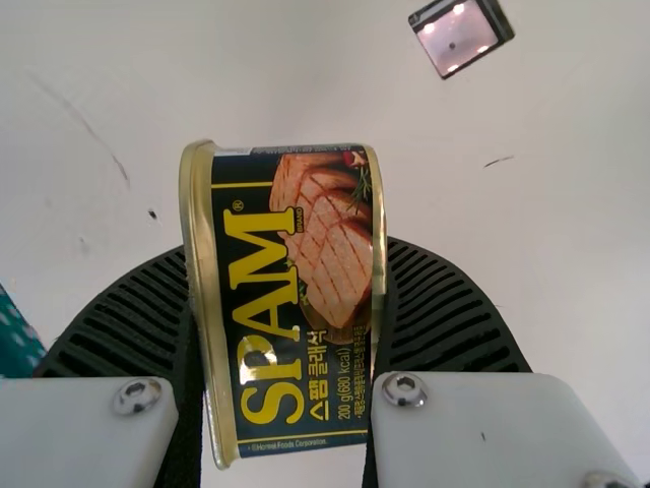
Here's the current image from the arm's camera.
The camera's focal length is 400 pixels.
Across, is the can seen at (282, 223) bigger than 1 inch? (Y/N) Y.
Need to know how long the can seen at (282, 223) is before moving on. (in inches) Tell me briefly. Roughly 3.2 inches.
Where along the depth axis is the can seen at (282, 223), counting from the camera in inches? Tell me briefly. The can seen at (282, 223) sits about 3.7 inches away.
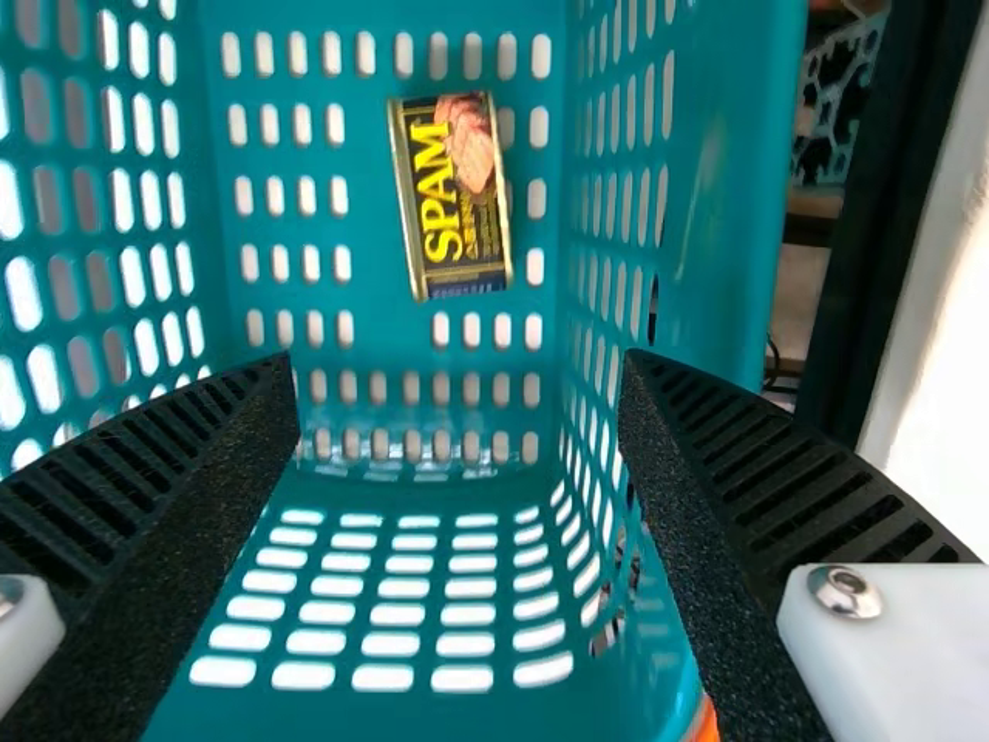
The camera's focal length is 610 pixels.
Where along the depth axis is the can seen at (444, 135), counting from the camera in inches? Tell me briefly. The can seen at (444, 135) sits about 9.3 inches away.
